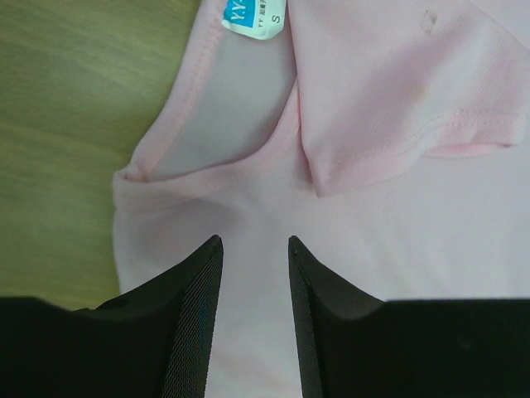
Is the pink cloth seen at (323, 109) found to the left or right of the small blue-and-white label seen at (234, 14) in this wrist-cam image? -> right
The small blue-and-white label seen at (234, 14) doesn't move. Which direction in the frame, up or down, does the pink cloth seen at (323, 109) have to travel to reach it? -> up
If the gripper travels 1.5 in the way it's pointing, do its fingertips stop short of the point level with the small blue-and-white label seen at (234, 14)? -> yes
